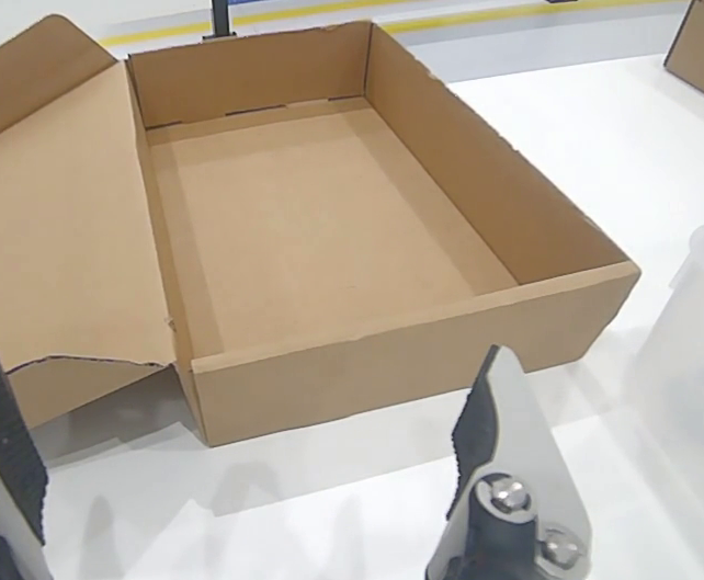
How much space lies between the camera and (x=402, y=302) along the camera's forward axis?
34.3 cm

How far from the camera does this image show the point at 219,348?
1.008ft

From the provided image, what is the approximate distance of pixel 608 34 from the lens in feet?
6.717

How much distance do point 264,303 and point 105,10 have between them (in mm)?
1747

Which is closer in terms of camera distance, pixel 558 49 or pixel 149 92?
pixel 149 92

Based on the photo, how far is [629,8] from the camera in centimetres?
227.5

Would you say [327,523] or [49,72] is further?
[49,72]

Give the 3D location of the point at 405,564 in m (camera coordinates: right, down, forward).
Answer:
(0.024, 0.119, 0.232)

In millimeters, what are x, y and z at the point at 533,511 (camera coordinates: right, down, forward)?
(27, 34, 86)

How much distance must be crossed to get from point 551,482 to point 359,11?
2.221 m

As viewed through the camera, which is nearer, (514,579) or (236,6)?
(514,579)

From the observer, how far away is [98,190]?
29.7 centimetres

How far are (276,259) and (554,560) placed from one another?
0.962ft

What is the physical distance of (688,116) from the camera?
1.691 ft

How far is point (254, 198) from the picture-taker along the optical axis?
40.3 cm

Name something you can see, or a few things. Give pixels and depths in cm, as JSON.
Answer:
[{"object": "counter", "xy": [280, 535], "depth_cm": 23.2}]

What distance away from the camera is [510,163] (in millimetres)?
341

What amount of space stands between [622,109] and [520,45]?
1615 mm
